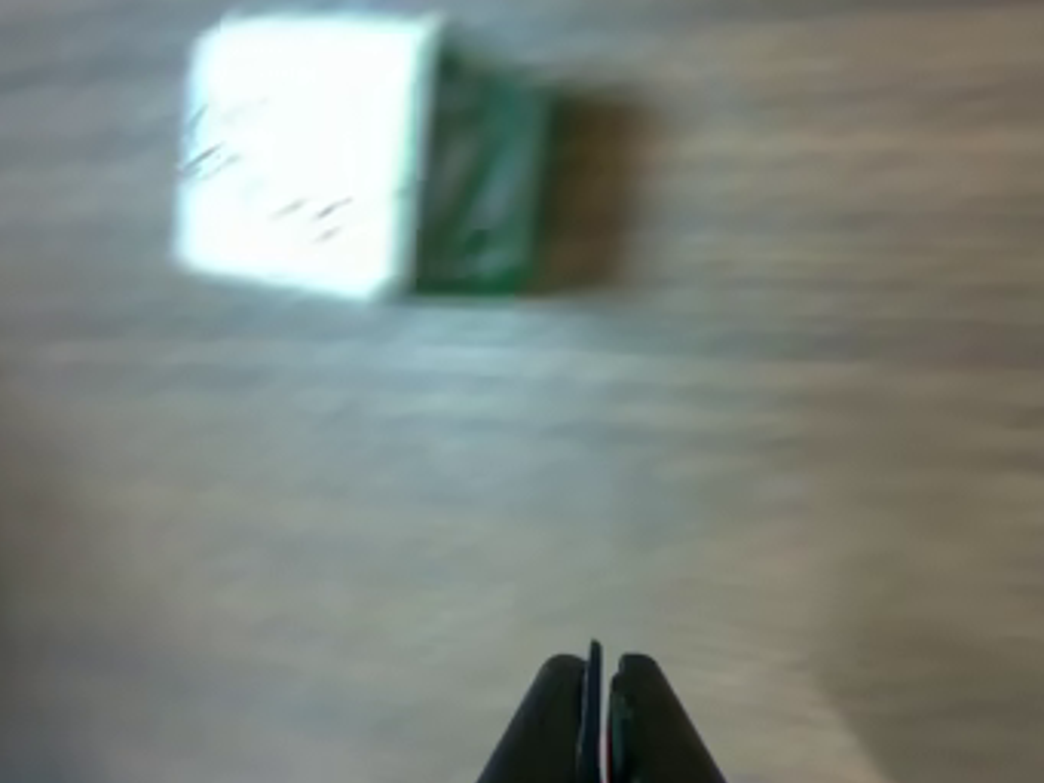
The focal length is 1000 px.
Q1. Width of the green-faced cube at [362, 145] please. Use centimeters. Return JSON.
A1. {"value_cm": 3.0}

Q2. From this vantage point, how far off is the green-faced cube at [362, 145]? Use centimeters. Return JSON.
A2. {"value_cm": 10.8}

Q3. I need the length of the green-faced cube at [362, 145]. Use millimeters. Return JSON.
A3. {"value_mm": 43}

